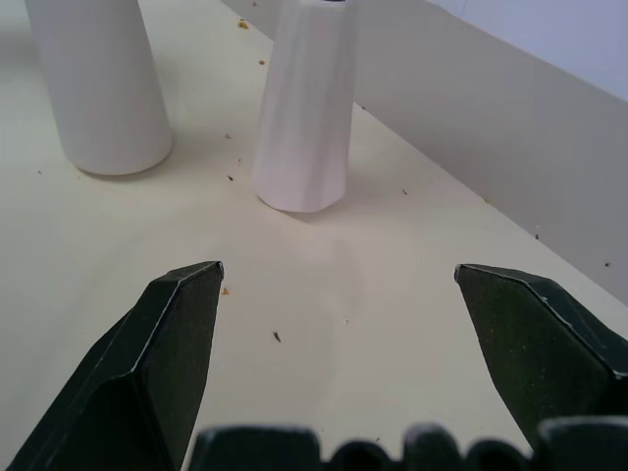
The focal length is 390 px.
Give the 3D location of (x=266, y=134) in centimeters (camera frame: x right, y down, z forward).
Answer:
(-2.9, -6.7, 25.9)

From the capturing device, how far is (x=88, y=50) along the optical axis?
223mm

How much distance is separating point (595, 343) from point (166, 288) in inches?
2.96

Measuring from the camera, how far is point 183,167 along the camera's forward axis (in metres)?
0.310

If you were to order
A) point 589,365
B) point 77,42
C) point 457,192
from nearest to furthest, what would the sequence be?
point 589,365
point 77,42
point 457,192

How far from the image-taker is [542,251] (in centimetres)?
32.1

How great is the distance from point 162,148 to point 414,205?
0.212 meters

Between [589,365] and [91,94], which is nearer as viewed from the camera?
[589,365]

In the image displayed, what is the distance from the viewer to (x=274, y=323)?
0.233m

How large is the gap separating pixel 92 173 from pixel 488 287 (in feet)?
0.957

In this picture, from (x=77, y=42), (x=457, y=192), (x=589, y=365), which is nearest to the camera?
(x=589, y=365)

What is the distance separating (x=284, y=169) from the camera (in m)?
0.270

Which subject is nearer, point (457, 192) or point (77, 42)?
point (77, 42)

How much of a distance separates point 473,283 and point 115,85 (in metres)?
0.248

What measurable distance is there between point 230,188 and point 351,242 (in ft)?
0.339

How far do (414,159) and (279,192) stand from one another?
0.162m

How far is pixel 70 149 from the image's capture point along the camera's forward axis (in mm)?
279

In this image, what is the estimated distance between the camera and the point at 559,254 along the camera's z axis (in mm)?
322

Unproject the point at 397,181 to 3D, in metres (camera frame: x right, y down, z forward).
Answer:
(0.079, -0.049, 0.347)

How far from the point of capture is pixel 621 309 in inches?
11.46

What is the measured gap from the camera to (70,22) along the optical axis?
0.693 feet

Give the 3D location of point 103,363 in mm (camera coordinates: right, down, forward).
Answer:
(-32, 20, 59)

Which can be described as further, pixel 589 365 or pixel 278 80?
pixel 278 80
